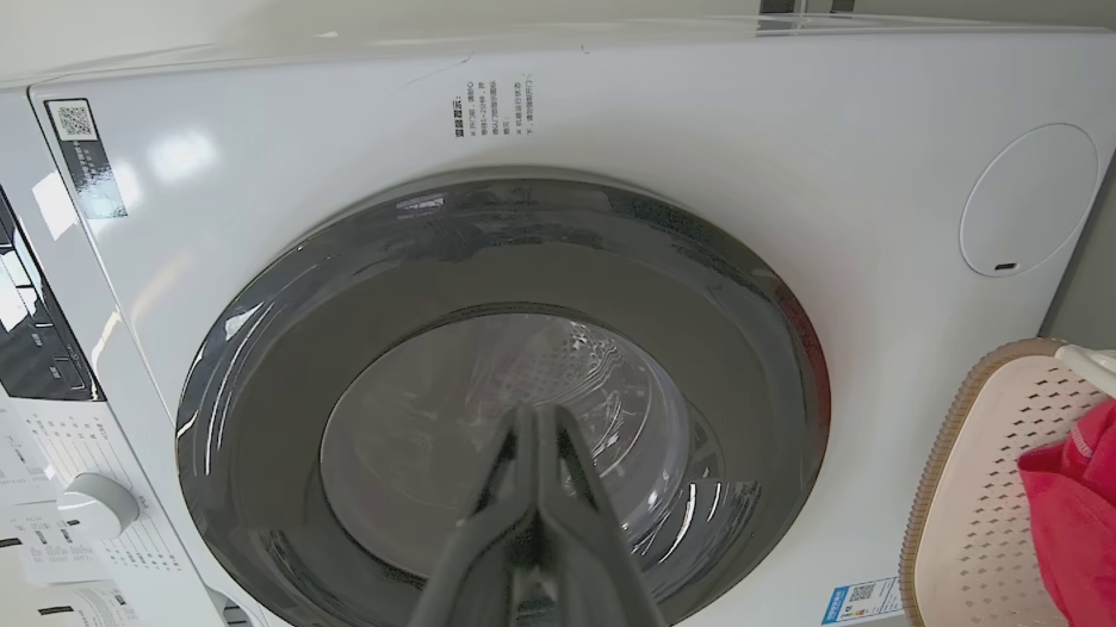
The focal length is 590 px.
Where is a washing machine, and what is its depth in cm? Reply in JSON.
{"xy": [699, 227], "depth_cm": 37.5}
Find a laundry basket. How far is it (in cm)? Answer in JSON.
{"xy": [990, 624], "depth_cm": 49.1}
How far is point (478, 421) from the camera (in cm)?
51.2
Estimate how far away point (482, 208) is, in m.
0.353
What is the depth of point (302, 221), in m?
0.390
